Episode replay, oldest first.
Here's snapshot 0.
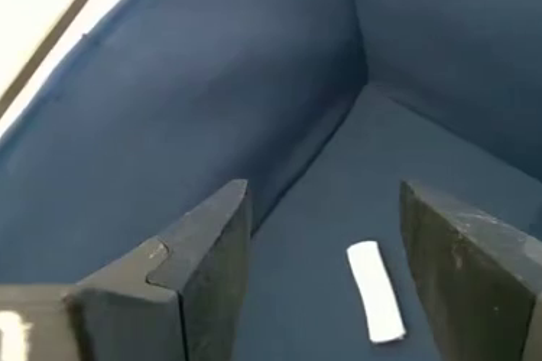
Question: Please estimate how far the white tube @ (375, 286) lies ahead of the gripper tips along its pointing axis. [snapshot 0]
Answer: roughly 221 mm

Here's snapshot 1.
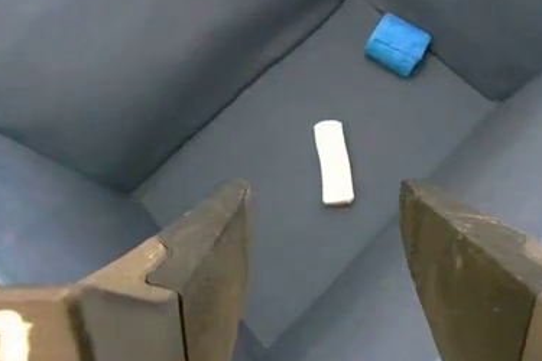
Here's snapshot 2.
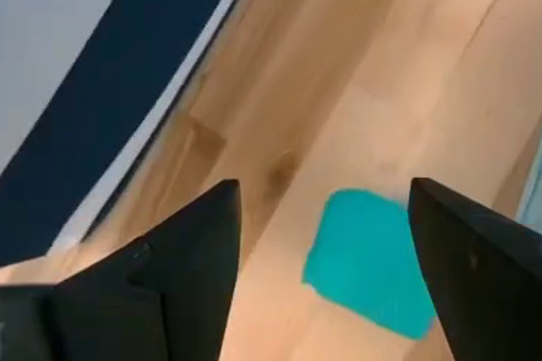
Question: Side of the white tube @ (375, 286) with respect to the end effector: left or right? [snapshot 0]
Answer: right

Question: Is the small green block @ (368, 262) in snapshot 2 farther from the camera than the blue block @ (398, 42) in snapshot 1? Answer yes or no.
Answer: no

